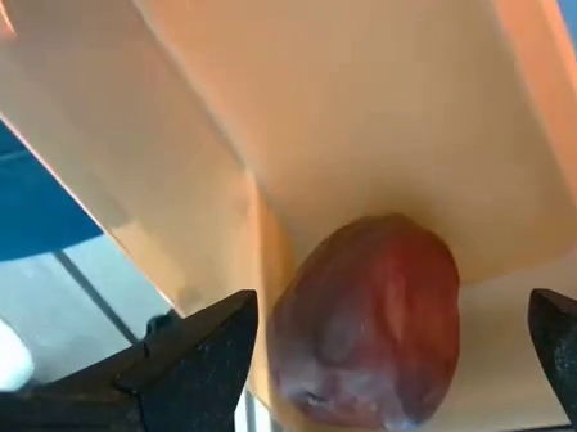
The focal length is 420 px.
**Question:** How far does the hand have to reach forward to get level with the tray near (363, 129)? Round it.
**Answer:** 7 centimeters.

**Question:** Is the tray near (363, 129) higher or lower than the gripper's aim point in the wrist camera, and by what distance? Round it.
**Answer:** Up: 4 centimeters.

